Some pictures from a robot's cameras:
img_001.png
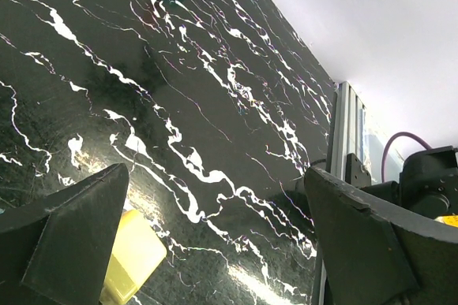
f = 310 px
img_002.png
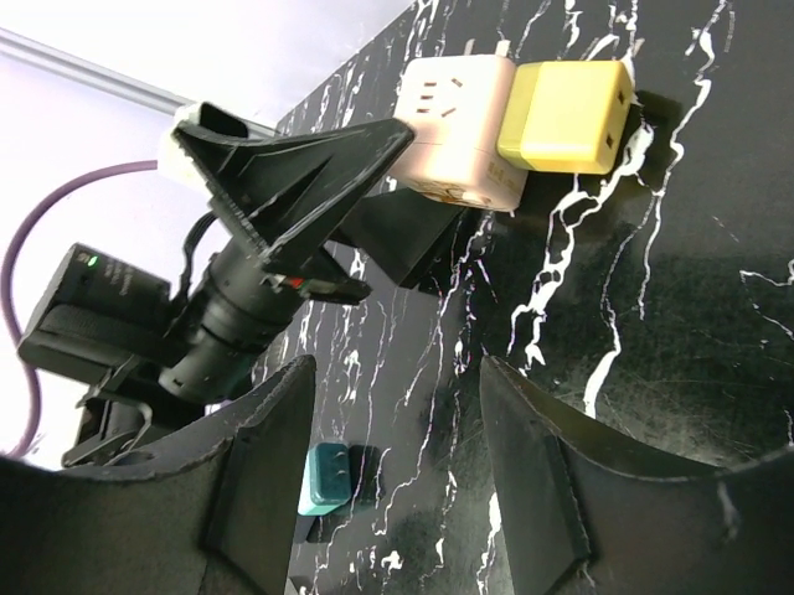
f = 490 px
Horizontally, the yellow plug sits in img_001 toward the left.
